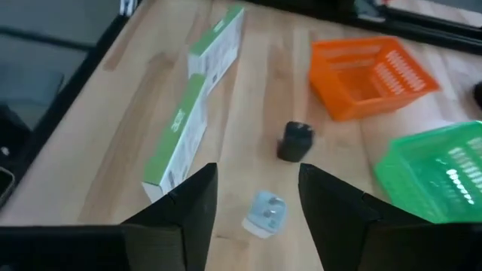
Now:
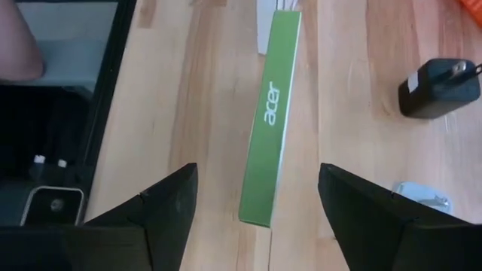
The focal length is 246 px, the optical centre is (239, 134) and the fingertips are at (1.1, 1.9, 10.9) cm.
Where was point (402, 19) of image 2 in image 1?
[286, 102]
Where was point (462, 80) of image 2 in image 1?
[303, 135]
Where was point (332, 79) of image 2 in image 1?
[235, 128]
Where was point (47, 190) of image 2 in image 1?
out of view
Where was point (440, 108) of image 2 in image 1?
[294, 153]
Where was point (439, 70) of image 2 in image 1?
[291, 128]
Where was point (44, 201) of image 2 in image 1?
out of view
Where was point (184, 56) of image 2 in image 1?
[134, 93]
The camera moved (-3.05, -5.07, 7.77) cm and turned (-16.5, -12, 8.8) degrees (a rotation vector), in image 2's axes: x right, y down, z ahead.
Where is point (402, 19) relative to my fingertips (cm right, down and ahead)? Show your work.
Match in image 1: (286, 102)
Lens distortion: small
Corrected for the turn = (286, 102) rotated by (16.5, 12, -8.8) degrees = (337, 7)
Shift in x = 337 - 402 = -65 px
Pixels from centre = 337 - 239 = 98 px
Depth = (focal length · move right - pixels from centre · move ahead) / shift = (246 · (-3.05) - 98 · 7.77) / (-65) = (-750.3 - 761.46) / (-65) = -1511.76 / (-65) = 23.3 cm
Right of the camera ≈ 15.7 cm
Down from the camera ≈ -11.0 cm
From the fingertips = (right, down, depth) - fingertips = (15.7, -11.0, 23.3) - (1.1, 1.9, 10.9) = (14.6, -12.9, 12.4) cm
Would closing now pinch that exact spot? no
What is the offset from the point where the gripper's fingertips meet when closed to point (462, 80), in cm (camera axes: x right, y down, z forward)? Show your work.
Match in image 1: (303, 135)
Lens distortion: small
Corrected for the turn = (303, 135) rotated by (16.5, 12, -8.8) degrees = (361, 43)
Shift in x = 361 - 462 = -101 px
Pixels from centre = 361 - 239 = 122 px
Depth = (focal length · move right - pixels from centre · move ahead) / shift = (246 · (-3.05) - 122 · 7.77) / (-101) = (-750.3 - 947.94) / (-101) = -1698.24 / (-101) = 16.8 cm
Right of the camera ≈ 15.4 cm
Down from the camera ≈ -3.8 cm
From the fingertips = (right, down, depth) - fingertips = (15.4, -3.8, 16.8) - (1.1, 1.9, 10.9) = (14.3, -5.7, 5.9) cm
Would closing now pinch that exact spot? no
